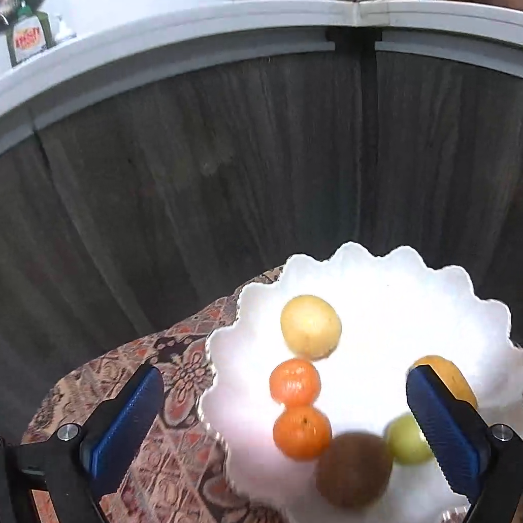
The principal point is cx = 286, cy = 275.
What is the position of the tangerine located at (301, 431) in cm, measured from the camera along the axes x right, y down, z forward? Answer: (1.3, 11.5, 21.9)
